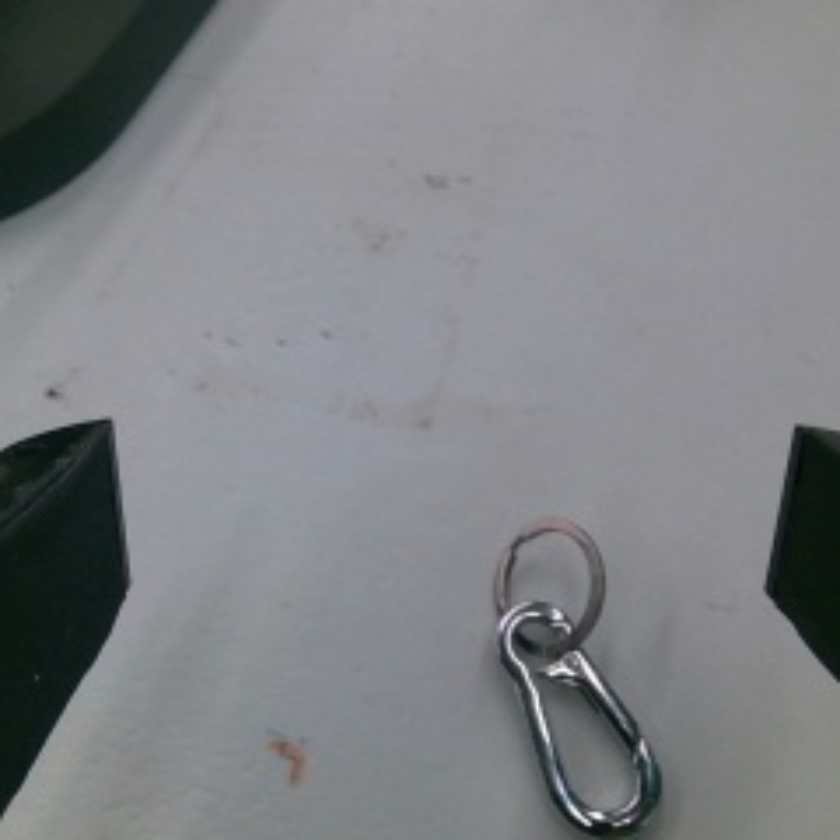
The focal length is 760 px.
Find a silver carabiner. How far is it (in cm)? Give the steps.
Position in the image: (568, 673)
Opposite edges: (534, 739), (619, 697)
Size in the image = sqrt((619 - 534)^2 + (739 - 697)^2) = 95 px
Actual size: about 2.0 cm
Depth = focal length * actual size / size in the image = 760 * 2.0 / 95 = 16.0 cm
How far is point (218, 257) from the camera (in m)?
0.264
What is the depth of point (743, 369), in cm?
20.5
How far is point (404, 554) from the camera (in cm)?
19.2
